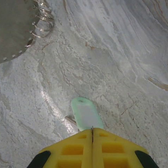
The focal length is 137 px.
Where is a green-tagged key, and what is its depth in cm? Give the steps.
Position in the image: (85, 113)
Edge pixels: (74, 118), (96, 110)
Apparent size = sqrt((96 - 74)**2 + (118 - 110)**2) = 23 px
Real size ~ 2.2 cm
Depth = focal length * real size / apparent size = 137 * 2.2 / 23 = 13.1 cm
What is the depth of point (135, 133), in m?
0.131
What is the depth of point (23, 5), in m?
0.166
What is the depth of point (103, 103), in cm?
13.9
